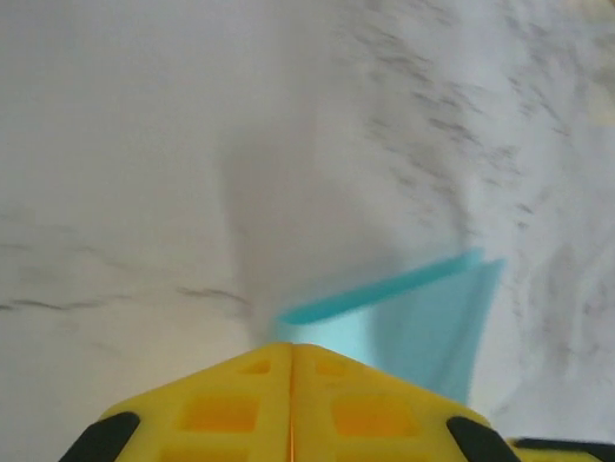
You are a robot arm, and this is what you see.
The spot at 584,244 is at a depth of 248 mm.
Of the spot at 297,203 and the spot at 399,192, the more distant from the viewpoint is the spot at 399,192.
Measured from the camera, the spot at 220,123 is 90 mm away.
